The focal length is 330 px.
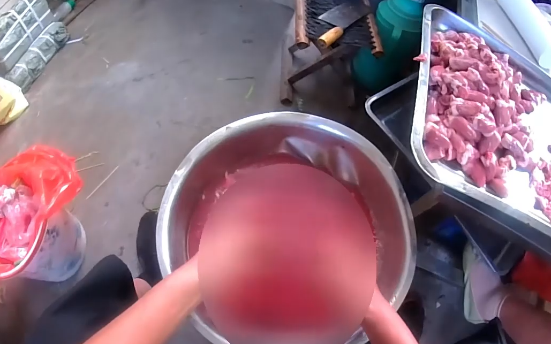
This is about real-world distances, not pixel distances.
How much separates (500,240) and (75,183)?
0.945 metres

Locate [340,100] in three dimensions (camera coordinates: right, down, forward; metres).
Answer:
(0.195, -0.223, 0.984)

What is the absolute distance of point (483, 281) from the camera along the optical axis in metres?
0.616

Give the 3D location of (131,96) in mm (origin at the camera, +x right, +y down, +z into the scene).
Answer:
(-445, -251, 944)

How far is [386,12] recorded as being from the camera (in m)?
0.801

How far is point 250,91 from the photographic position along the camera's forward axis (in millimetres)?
971

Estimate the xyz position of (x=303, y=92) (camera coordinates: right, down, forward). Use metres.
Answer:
(0.082, -0.248, 1.000)

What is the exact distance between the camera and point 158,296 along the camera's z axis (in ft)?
1.041

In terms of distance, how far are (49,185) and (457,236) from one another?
1.049 m

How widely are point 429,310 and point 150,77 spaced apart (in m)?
1.084

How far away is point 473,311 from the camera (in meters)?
0.624

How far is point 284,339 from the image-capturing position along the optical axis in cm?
41.3

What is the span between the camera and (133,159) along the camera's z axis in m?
0.852

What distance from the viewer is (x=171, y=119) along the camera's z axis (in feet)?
3.009

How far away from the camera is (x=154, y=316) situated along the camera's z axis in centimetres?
30.0
